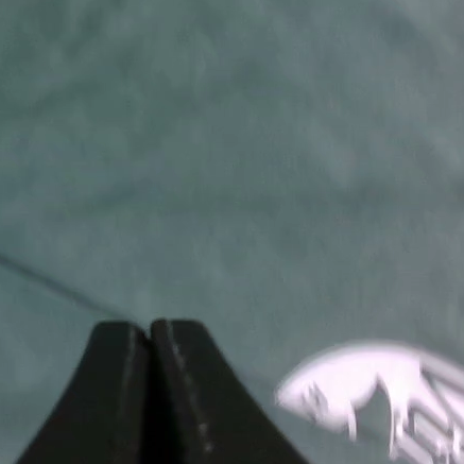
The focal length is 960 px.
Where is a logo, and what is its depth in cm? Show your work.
Pixel: (452, 429)
Edges: (403, 459), (450, 361)
Apparent size = sqrt((450 - 403)^2 + (459 - 361)^2) = 109 px
Actual size ≈ 3.2 cm
Depth = focal length * actual size / apparent size = 960 * 3.2 / 109 = 28.2 cm
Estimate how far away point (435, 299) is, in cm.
29.2
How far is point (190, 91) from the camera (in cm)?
30.6
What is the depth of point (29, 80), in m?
0.30
